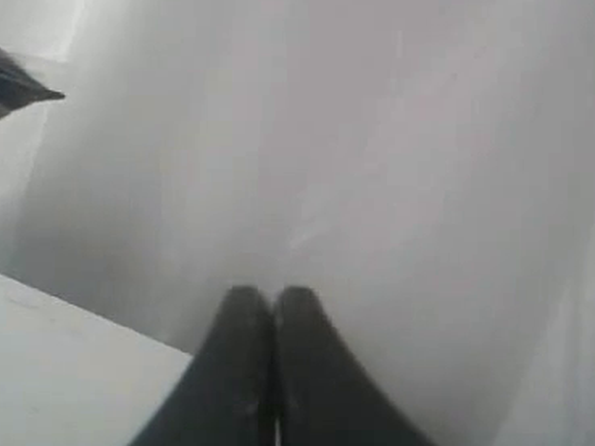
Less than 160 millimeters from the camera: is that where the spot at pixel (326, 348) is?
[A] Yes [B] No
[A] Yes
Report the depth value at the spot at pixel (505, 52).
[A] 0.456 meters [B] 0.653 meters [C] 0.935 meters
[B] 0.653 meters
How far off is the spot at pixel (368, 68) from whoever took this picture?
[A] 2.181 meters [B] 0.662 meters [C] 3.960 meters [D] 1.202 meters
[B] 0.662 meters
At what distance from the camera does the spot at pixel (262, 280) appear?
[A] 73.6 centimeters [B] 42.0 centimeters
[A] 73.6 centimeters
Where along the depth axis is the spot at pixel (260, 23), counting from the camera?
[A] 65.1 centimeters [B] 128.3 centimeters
[A] 65.1 centimeters
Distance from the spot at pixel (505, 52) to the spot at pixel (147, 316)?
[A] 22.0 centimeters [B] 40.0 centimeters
[B] 40.0 centimeters
